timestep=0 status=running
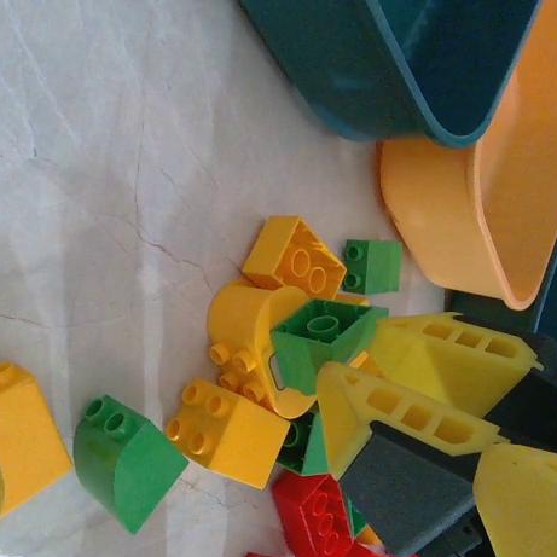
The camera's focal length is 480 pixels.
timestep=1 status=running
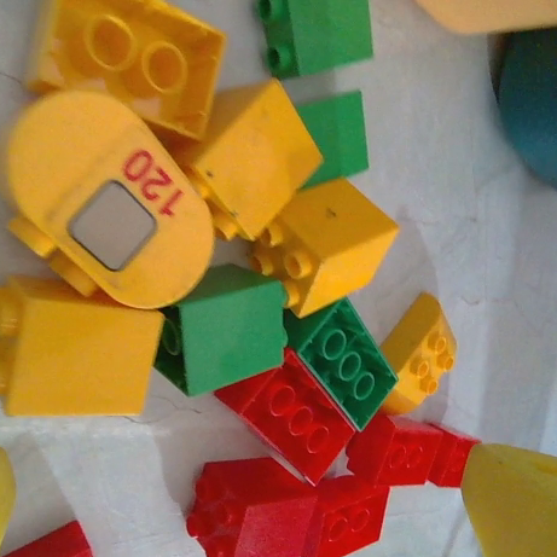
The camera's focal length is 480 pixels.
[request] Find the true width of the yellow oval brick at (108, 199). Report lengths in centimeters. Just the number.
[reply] 6.2
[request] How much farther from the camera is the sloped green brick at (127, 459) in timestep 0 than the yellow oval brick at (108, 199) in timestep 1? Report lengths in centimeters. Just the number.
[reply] 3.7
